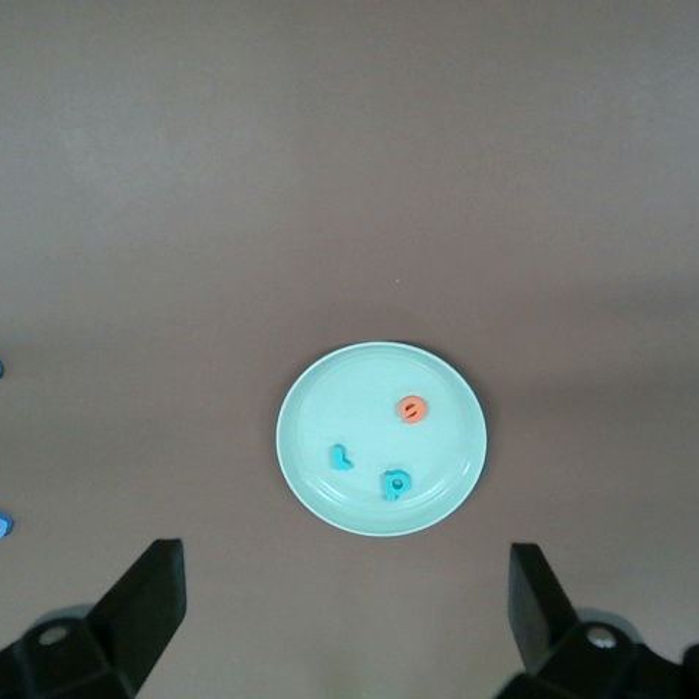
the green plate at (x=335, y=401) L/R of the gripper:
left
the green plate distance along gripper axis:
38 cm
